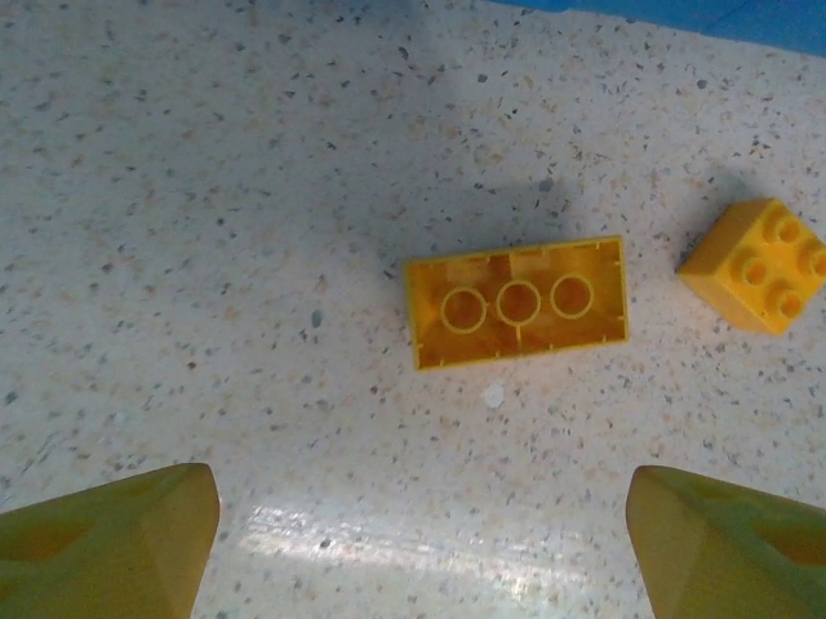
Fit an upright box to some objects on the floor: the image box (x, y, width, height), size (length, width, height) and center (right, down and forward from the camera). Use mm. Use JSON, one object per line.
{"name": "yellow toy brick", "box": [405, 237, 224, 132], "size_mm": [63, 31, 23], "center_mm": [29, -3, 153]}

